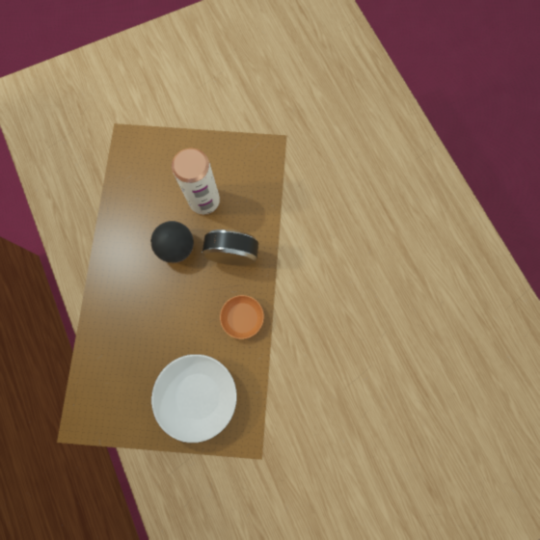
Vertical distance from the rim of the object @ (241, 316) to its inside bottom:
0.6 in
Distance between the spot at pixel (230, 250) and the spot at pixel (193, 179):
4.4 in
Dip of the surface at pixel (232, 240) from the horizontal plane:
9 degrees
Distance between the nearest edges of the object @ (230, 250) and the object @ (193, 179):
2.0 in
